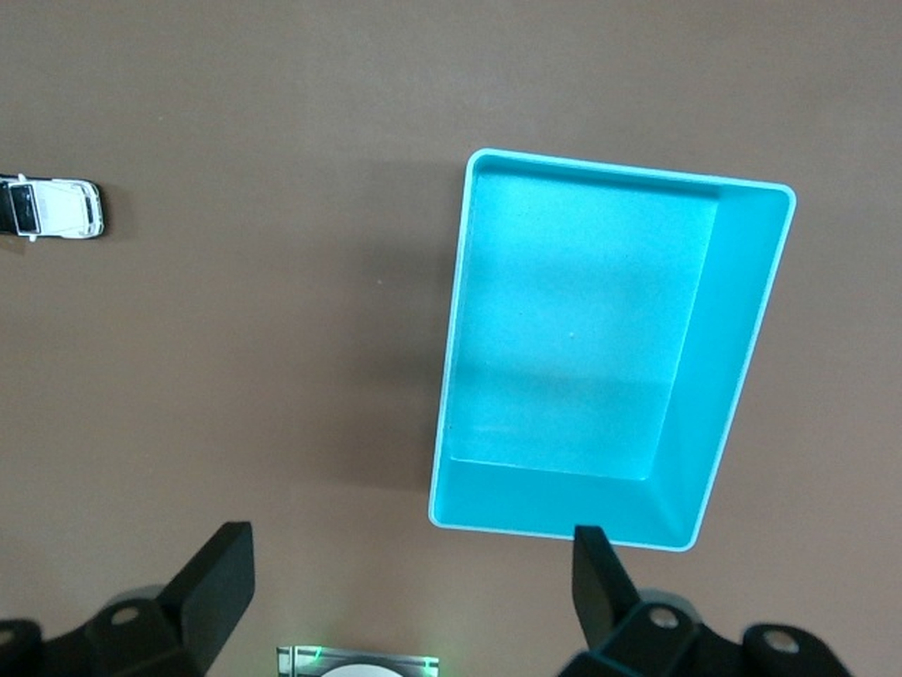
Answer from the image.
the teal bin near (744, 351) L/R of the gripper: right
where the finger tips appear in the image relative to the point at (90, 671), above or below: above
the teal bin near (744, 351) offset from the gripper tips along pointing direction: 0.268 meters
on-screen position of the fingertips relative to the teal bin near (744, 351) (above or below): below
